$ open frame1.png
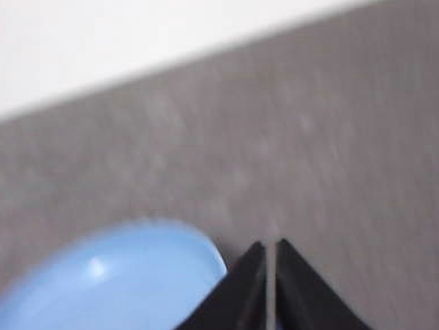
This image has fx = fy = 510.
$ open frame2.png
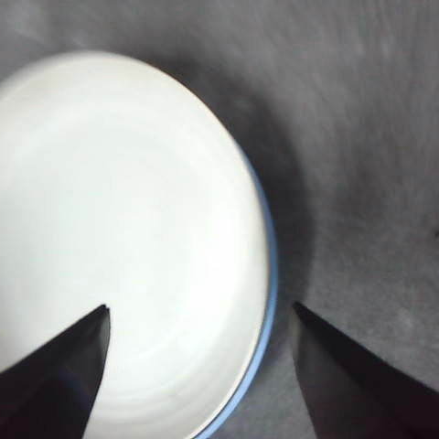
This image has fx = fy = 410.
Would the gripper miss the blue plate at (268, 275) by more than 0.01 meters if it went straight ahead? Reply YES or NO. YES
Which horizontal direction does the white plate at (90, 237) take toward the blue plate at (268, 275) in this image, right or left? Right
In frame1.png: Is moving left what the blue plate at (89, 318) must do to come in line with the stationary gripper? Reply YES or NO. NO
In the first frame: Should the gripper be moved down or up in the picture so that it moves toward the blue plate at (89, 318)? Down
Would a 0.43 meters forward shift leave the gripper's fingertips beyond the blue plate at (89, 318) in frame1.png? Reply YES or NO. YES
